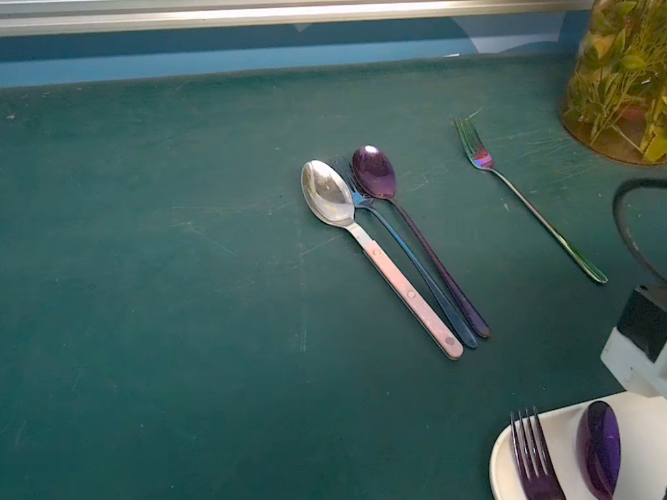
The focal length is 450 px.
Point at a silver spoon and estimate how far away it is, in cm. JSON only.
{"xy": [329, 196], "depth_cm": 38.1}
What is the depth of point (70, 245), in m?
0.362
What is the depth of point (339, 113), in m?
0.485
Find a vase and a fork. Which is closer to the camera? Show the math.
Vase: pixel (666, 47), depth ≈ 39.0 cm
Fork: pixel (470, 141), depth ≈ 46.4 cm
Compare the depths: 39.0 < 46.4
Answer: vase
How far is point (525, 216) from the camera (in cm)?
41.0
